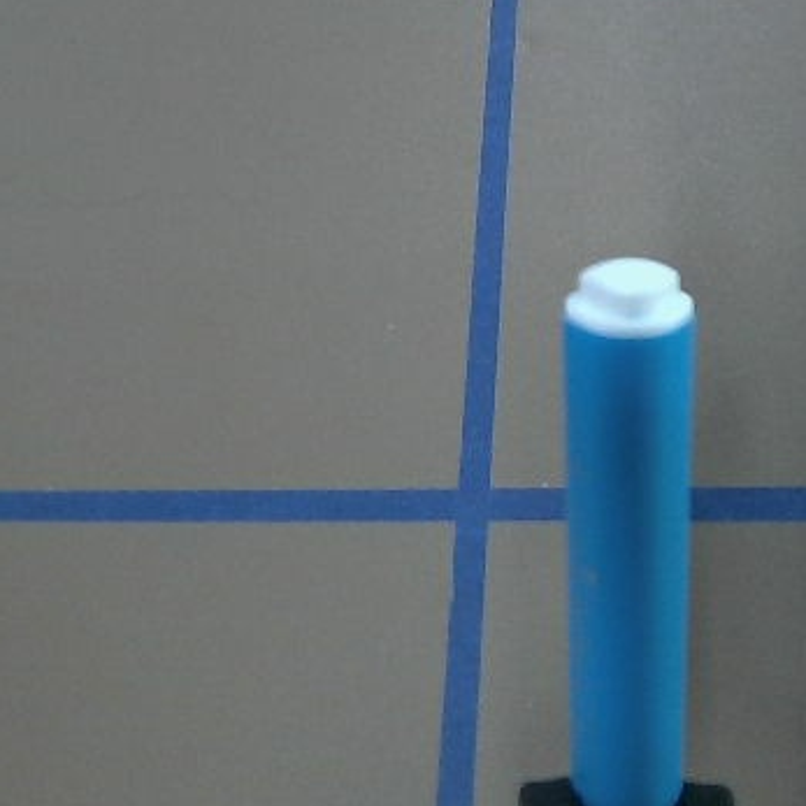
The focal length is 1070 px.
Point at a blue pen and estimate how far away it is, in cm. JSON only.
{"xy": [628, 314], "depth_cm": 13.4}
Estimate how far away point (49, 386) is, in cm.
36.8
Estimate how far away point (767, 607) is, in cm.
29.6
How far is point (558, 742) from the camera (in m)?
0.291
